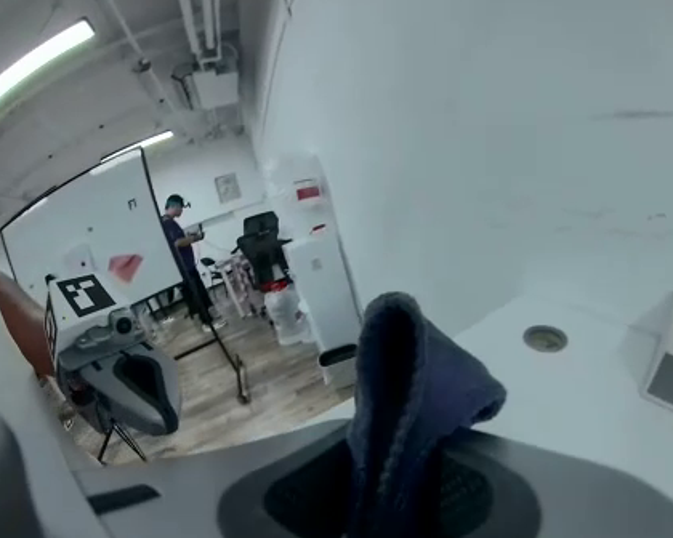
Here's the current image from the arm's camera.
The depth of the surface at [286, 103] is 157.2 cm.
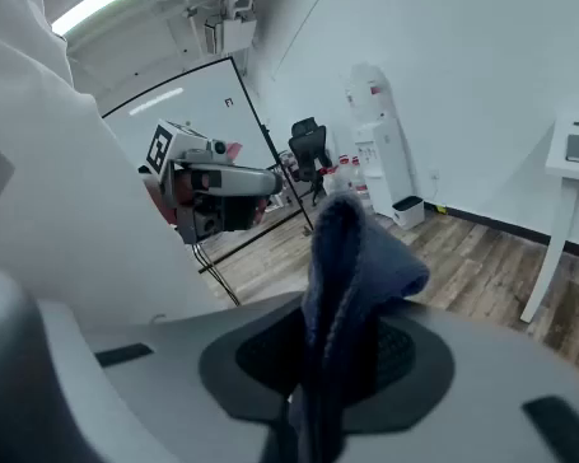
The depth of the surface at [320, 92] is 181.2 cm.
